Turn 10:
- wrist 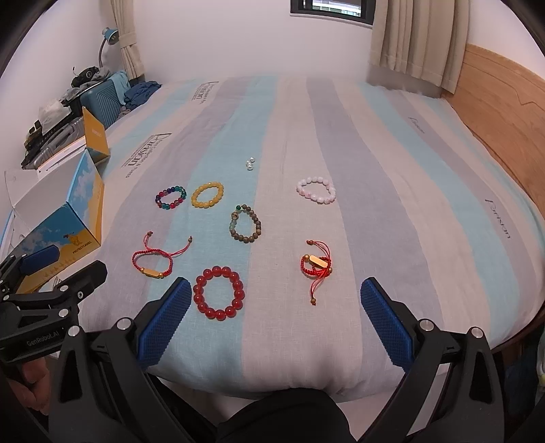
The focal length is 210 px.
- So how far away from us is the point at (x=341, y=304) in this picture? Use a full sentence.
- Relative to the camera, the point at (x=341, y=304) sits at a depth of 24.9 centimetres.
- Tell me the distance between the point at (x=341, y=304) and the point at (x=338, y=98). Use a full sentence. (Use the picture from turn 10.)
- Measured point to point, the point at (x=341, y=304) and the point at (x=338, y=98) are 89.3 centimetres apart.
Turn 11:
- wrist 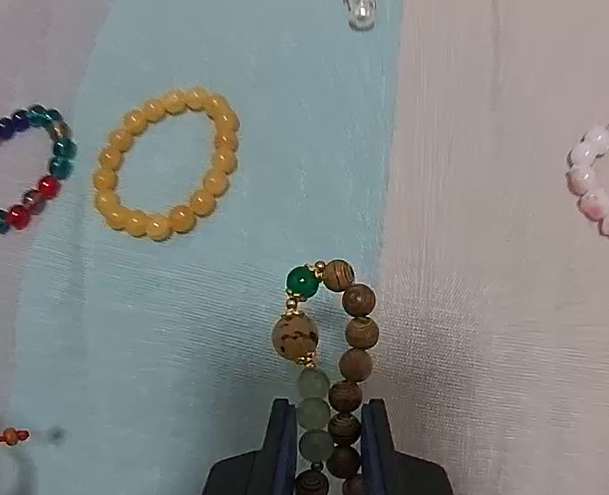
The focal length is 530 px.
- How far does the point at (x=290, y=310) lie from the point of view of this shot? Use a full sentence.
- Along the camera's viewing axis, the point at (x=290, y=310) is 13.2 centimetres out.
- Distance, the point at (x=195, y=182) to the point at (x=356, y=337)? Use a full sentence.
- The vector from the point at (x=195, y=182) to the point at (x=356, y=337) has a length of 11.2 centimetres.
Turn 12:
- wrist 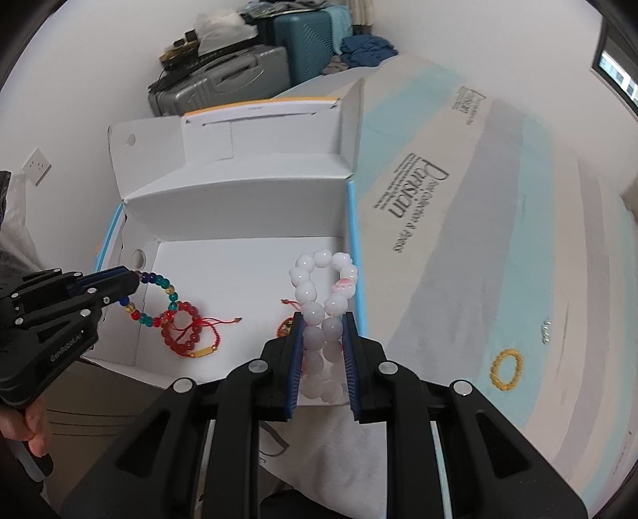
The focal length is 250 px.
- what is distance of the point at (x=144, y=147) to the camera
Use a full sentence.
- The z-distance from the camera to the point at (x=144, y=147) is 30.0 centimetres.
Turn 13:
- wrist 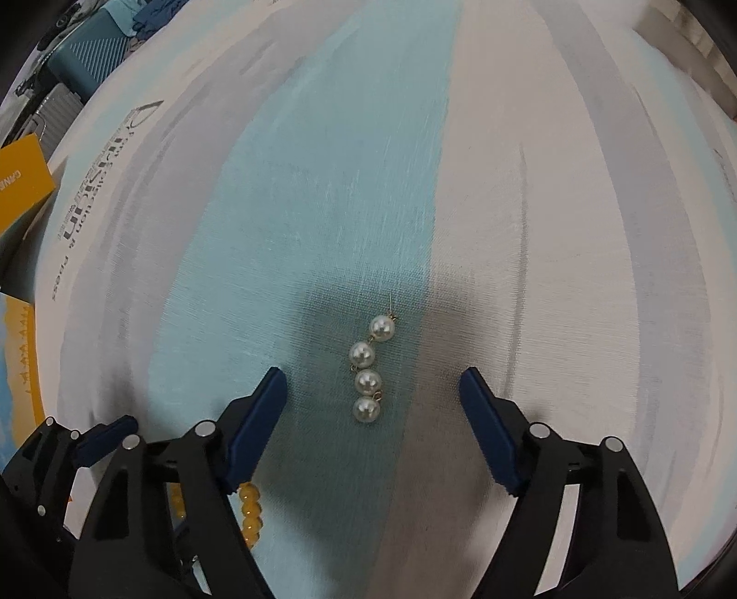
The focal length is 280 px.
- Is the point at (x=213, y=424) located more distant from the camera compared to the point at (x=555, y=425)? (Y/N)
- N.
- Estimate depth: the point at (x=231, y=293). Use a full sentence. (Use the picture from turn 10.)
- The distance from the camera to the point at (x=231, y=293) is 25.9 centimetres.
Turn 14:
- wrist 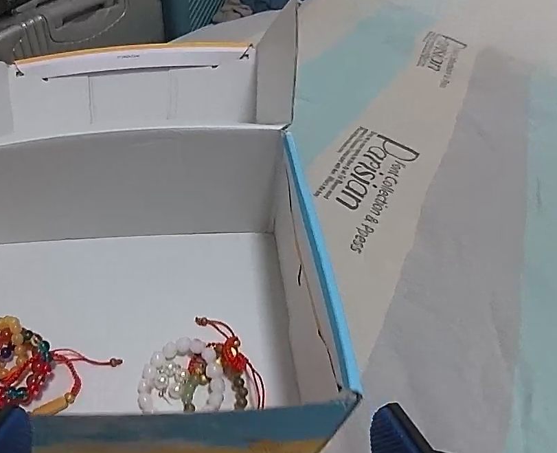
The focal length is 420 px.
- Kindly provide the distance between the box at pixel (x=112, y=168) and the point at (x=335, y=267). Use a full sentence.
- As the crow flies, the box at pixel (x=112, y=168) to the point at (x=335, y=267) is 22.4 centimetres.
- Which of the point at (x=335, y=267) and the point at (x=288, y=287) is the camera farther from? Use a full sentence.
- In terms of distance to the camera, between the point at (x=335, y=267) and the point at (x=288, y=287) the larger belongs to the point at (x=335, y=267).
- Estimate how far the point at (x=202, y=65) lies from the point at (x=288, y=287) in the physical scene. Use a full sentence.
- The point at (x=288, y=287) and the point at (x=202, y=65) are 34.2 centimetres apart.
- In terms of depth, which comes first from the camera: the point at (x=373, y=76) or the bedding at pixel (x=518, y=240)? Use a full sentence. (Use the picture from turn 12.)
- Of the point at (x=373, y=76) and the bedding at pixel (x=518, y=240), the camera is closer to the bedding at pixel (x=518, y=240).
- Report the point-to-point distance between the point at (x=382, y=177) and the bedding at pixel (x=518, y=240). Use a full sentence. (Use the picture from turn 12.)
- The straight-line distance between the point at (x=382, y=177) and the bedding at pixel (x=518, y=240) is 31.4 centimetres.
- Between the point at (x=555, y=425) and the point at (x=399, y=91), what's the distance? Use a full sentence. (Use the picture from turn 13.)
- The point at (x=555, y=425) and the point at (x=399, y=91) are 24.3 centimetres apart.
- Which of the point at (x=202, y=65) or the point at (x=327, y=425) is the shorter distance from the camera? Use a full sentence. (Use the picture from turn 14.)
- Of the point at (x=202, y=65) and the point at (x=327, y=425), the shallower in depth is the point at (x=327, y=425).
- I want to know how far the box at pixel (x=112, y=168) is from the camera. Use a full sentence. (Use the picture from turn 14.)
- From the lens, the box at pixel (x=112, y=168) is about 34.5 centimetres away.
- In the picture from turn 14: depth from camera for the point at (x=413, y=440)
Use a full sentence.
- The estimated depth of the point at (x=413, y=440) from the camera is 8.7 centimetres.
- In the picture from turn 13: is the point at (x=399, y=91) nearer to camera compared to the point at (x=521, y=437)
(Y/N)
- N.
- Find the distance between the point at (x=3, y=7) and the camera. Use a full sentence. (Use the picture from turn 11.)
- The photo places the point at (x=3, y=7) at a depth of 25.9 centimetres.
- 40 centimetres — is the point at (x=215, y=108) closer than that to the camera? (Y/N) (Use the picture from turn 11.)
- Y.
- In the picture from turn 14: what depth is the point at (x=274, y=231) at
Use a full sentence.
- The point at (x=274, y=231) sits 41.6 centimetres from the camera.
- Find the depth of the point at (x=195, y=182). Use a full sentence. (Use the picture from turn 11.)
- The point at (x=195, y=182) lies at roughly 21.0 centimetres from the camera.
